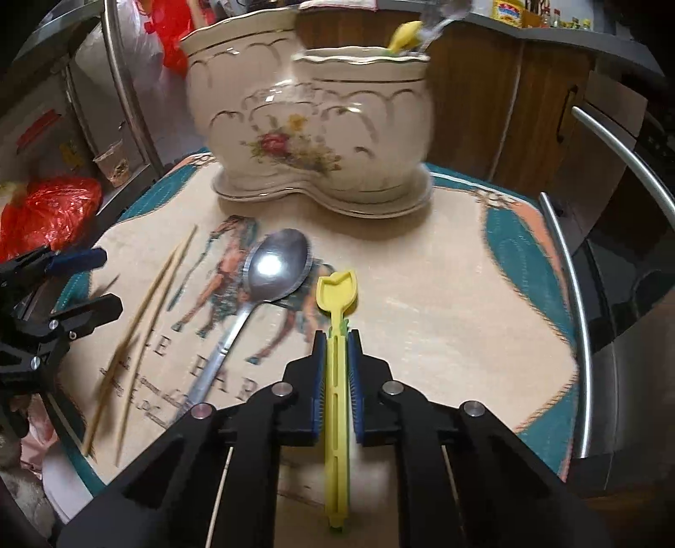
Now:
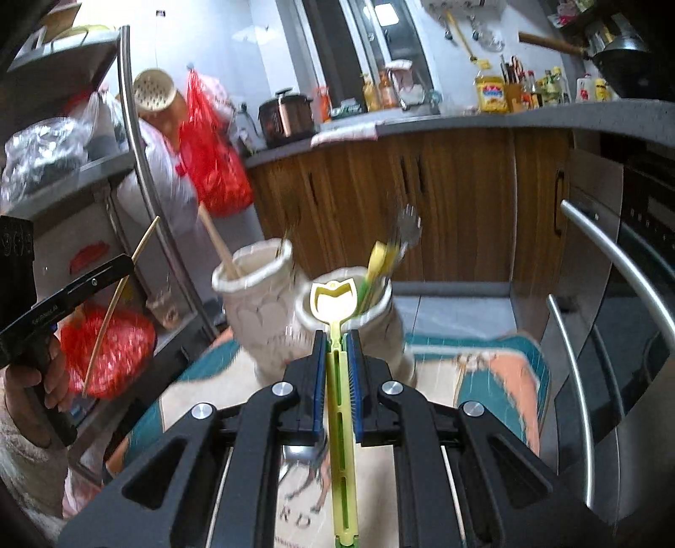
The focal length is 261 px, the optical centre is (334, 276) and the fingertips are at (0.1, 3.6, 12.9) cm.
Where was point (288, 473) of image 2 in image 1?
[250, 319]
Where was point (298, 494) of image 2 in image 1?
[269, 352]
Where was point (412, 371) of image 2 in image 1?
[427, 188]
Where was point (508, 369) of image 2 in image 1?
[533, 219]
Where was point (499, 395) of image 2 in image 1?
[530, 240]
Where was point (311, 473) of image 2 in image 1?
[290, 318]
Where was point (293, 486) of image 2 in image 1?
[261, 341]
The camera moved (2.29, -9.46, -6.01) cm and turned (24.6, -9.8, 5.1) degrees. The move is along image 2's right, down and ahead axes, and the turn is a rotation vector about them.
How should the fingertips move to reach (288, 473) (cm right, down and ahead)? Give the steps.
Match in image 1: (250, 319)
Lens distortion: too large to triangulate
Depth by eye ≈ 18.6 cm
Right of the camera ≈ -4.2 cm
Down from the camera ≈ 18.0 cm
From the fingertips = (right, down, depth) − fingertips = (-4.2, 18.0, 18.6) − (0.1, 3.6, 12.9) = (-4.3, 14.4, 5.7) cm
If I closed now, would that point be between the fingertips? no
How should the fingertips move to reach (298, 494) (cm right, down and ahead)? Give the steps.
Match in image 1: (269, 352)
Lens distortion: too large to triangulate
Depth by eye ≈ 16.5 cm
Right of the camera ≈ -3.1 cm
Down from the camera ≈ 18.8 cm
From the fingertips = (right, down, depth) − fingertips = (-3.1, 18.8, 16.5) − (0.1, 3.6, 12.9) = (-3.2, 15.2, 3.6) cm
If I closed now, would that point be between the fingertips? no
